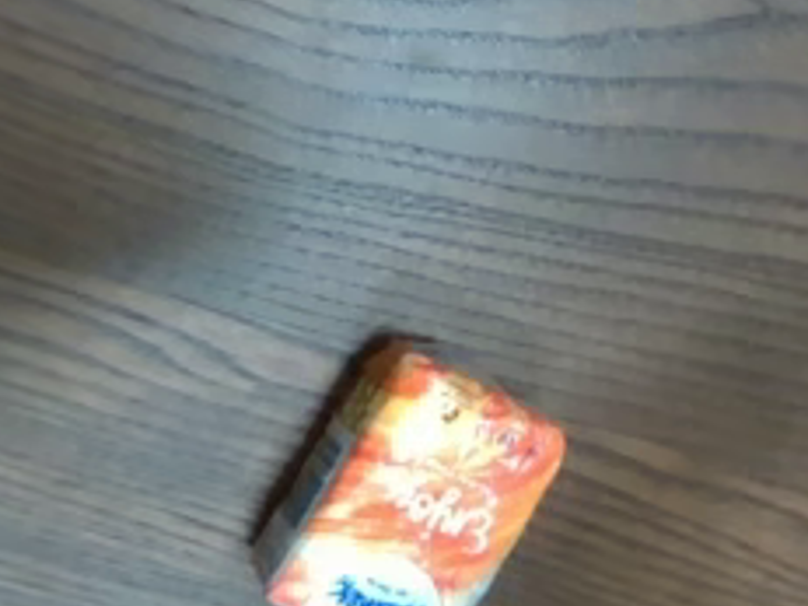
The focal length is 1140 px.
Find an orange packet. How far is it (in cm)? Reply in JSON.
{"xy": [397, 520], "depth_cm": 28.6}
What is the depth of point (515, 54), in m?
0.283
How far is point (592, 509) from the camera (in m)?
0.329
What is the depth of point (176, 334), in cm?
29.0
